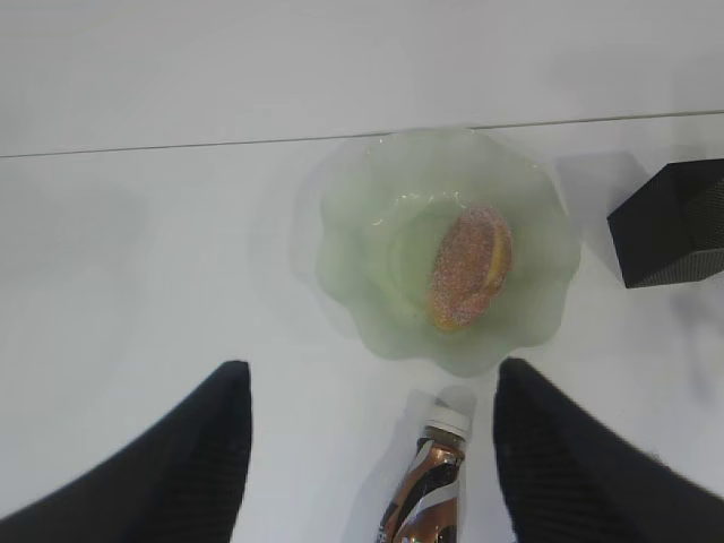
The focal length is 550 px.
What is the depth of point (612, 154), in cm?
55.5
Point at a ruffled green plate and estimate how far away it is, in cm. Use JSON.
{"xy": [390, 209], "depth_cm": 51.9}
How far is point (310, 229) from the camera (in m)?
0.522
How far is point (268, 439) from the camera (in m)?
0.463
